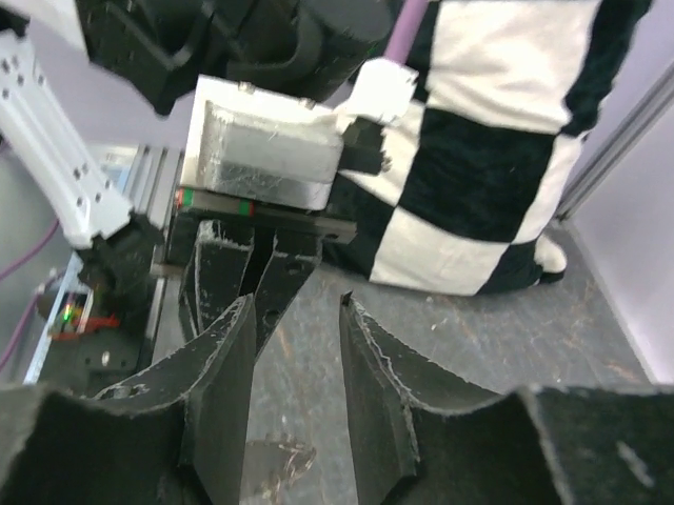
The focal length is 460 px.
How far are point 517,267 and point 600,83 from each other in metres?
0.258

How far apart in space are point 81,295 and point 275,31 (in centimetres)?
48.8

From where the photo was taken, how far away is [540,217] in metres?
0.602

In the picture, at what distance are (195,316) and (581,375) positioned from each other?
62.5cm

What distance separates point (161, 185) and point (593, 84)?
1.960ft

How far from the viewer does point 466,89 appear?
49.3 centimetres

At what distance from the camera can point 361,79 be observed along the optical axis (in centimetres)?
14.7

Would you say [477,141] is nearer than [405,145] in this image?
Yes

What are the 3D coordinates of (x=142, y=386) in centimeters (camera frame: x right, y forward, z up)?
(-3.3, 7.5, -2.3)

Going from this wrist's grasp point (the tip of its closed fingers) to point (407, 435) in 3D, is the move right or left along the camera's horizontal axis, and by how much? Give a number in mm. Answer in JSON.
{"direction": "right", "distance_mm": 22}

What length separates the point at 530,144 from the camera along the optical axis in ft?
1.721

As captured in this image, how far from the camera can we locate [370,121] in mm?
145

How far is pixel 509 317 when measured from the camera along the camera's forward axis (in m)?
0.707

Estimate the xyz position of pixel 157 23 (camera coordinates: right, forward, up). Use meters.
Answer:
(-0.092, 0.225, 0.117)

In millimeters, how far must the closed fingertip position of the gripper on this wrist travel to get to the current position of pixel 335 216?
66

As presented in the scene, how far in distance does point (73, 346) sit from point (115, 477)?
0.550 m

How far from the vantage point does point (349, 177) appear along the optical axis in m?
0.621

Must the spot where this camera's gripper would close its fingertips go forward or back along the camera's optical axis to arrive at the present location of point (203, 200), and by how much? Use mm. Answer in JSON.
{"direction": "forward", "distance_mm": 27}

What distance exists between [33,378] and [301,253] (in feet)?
1.502

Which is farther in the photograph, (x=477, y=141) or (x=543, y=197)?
(x=543, y=197)

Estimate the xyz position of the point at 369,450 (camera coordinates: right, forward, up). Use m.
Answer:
(0.006, 0.088, -0.038)

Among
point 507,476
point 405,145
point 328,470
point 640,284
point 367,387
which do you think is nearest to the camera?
point 507,476

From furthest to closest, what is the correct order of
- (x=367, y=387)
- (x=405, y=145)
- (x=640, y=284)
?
(x=640, y=284) → (x=405, y=145) → (x=367, y=387)

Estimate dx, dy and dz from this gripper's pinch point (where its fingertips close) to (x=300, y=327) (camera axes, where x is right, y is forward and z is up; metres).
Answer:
(-0.037, 0.459, -0.084)

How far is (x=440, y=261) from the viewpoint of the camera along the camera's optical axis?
0.624 metres

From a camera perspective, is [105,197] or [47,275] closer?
[105,197]

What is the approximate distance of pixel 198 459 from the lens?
6.6cm
